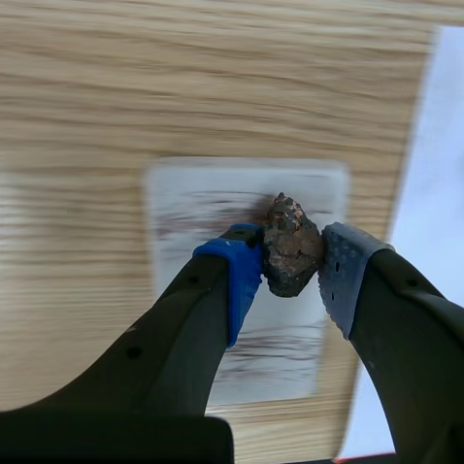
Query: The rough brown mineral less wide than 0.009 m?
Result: nope
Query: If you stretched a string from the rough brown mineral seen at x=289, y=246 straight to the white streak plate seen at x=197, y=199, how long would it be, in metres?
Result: 0.039 m
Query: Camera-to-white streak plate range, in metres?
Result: 0.116 m
